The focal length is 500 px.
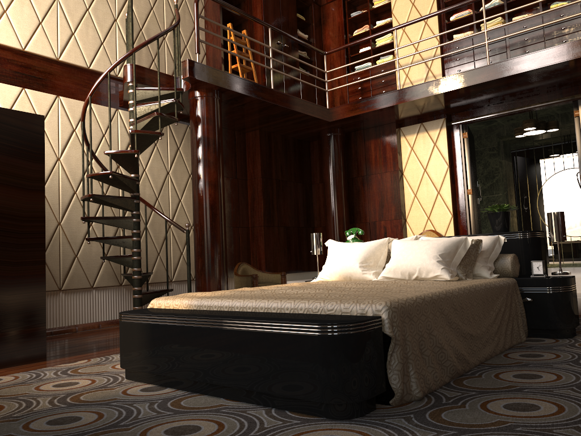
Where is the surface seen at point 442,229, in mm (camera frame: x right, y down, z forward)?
(1799, 131, 5963)

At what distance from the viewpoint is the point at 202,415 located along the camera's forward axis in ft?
5.91

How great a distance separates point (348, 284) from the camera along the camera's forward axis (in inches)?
110

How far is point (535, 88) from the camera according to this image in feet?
17.2

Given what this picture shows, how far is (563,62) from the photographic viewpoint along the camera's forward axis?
4554mm

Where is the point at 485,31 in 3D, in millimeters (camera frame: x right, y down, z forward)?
(1951, -1860, 5021)

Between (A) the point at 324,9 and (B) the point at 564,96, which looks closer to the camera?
(B) the point at 564,96

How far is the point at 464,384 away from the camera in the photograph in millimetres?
2044

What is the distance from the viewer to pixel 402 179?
6.31 metres

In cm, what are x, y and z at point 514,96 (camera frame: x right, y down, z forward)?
(245, -132, 550)

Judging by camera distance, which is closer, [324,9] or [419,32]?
[419,32]

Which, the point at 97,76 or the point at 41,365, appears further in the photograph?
the point at 97,76

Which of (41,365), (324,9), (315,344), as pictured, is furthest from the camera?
(324,9)

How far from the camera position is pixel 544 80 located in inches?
197

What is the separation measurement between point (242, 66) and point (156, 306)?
3881mm

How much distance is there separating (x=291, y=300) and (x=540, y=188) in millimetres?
6121

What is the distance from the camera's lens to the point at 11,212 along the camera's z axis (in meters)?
3.03

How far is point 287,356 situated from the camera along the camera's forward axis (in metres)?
1.78

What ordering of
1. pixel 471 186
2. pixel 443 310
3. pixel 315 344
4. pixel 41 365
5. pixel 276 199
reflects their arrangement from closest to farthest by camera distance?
pixel 315 344, pixel 443 310, pixel 41 365, pixel 471 186, pixel 276 199

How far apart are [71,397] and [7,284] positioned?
1168 mm

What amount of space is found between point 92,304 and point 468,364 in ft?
11.8

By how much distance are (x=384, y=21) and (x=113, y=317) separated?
503 cm

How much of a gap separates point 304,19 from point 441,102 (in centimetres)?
260
